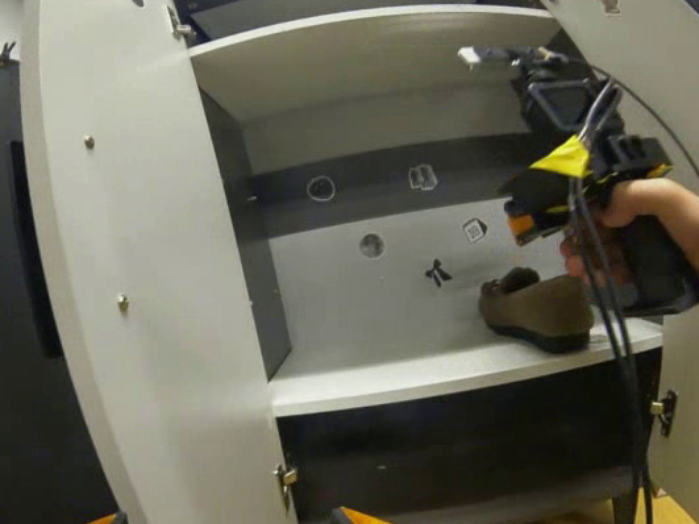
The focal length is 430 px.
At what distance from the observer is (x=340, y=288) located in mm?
697

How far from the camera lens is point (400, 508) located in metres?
0.536

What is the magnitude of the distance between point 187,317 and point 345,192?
0.458 meters

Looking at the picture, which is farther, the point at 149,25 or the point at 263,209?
the point at 263,209

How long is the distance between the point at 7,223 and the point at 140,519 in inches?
32.14

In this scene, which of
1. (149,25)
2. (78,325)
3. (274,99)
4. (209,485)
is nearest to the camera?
(78,325)

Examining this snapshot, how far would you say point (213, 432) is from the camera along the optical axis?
0.869ft

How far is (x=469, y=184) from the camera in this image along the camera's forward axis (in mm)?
669

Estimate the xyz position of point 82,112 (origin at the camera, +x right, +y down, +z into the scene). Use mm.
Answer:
(-136, -102, 185)

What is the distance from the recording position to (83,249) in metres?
0.167

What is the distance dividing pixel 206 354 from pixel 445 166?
20.98 inches

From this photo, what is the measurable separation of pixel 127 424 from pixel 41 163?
149 mm

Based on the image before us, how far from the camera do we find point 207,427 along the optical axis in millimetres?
256

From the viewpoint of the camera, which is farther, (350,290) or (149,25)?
(350,290)

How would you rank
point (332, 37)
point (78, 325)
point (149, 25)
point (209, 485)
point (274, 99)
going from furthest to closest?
1. point (274, 99)
2. point (332, 37)
3. point (149, 25)
4. point (209, 485)
5. point (78, 325)

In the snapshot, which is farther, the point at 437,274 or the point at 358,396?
the point at 437,274

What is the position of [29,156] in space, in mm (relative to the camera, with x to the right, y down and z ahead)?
(-139, -64, 147)

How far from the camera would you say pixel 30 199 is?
0.149m

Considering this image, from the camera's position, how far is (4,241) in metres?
0.641

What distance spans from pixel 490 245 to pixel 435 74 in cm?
31.7

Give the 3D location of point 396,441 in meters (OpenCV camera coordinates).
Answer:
(0.099, 0.355, 0.689)

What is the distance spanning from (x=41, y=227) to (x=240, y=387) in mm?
246

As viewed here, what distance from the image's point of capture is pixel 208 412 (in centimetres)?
26.5
